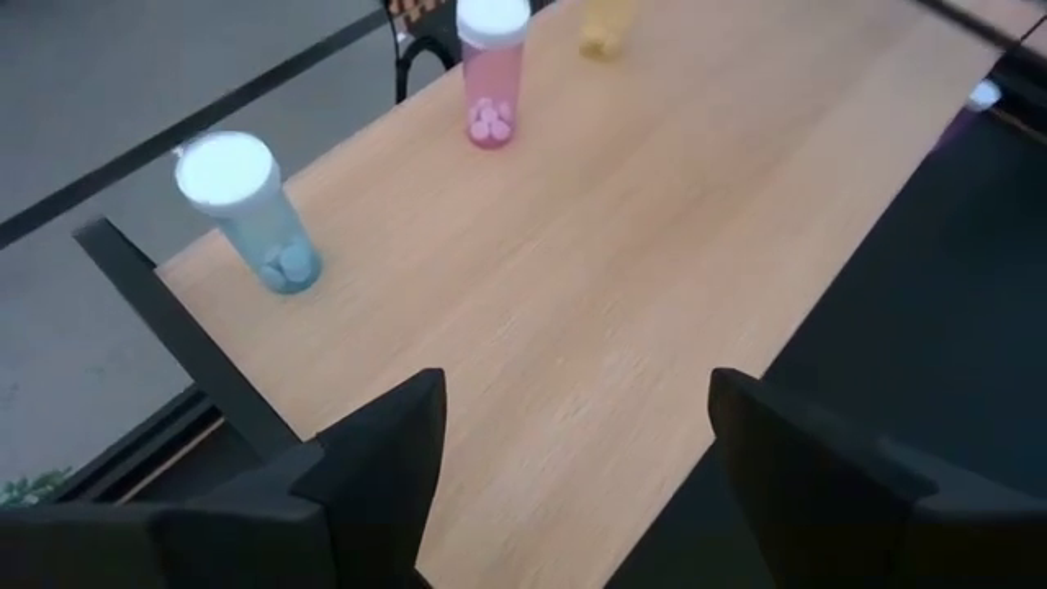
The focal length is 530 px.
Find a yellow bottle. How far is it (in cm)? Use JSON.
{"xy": [601, 30], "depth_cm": 25.5}
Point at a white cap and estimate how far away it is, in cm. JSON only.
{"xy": [226, 170], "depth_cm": 15.0}
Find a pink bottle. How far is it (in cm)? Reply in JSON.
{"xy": [499, 71], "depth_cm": 20.0}
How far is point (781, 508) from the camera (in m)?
0.080
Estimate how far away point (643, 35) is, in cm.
27.7
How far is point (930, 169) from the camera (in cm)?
44.8
